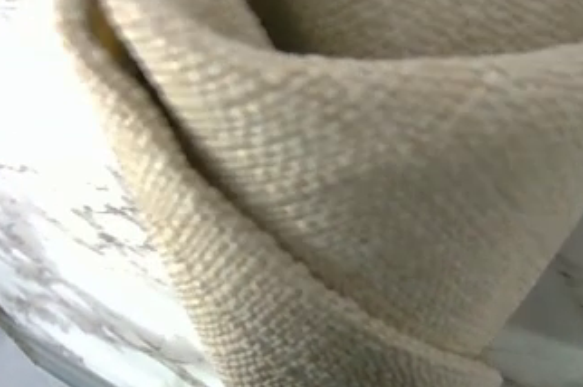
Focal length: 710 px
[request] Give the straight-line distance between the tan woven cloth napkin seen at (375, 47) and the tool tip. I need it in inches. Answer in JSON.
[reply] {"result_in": 3.6}
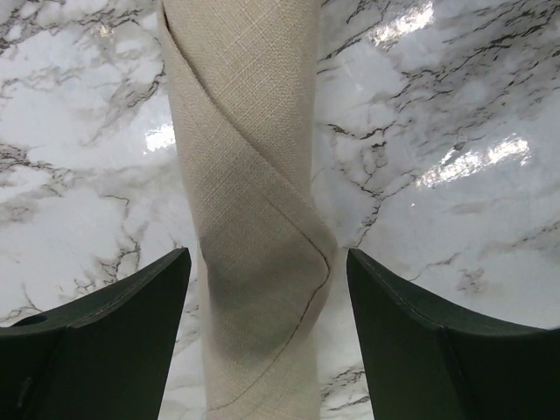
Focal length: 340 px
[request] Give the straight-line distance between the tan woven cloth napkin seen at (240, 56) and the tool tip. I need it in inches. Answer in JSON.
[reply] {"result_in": 3.2}
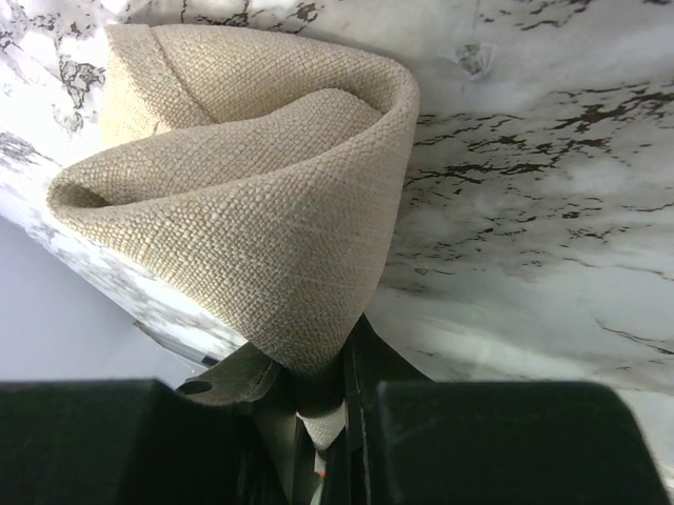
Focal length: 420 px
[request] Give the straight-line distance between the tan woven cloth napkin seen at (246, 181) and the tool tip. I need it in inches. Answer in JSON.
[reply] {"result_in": 3.2}
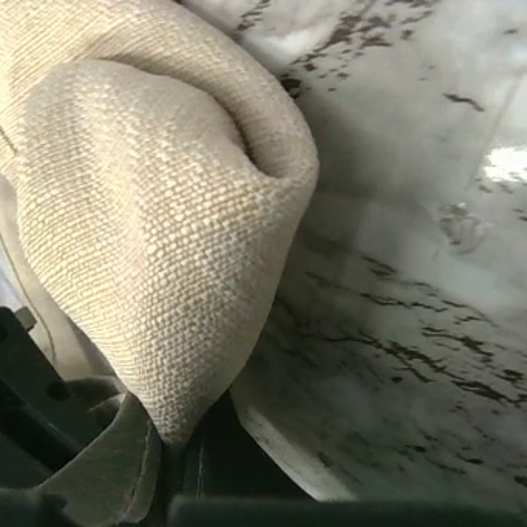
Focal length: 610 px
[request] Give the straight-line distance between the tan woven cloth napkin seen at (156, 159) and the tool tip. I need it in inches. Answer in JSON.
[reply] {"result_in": 2.8}
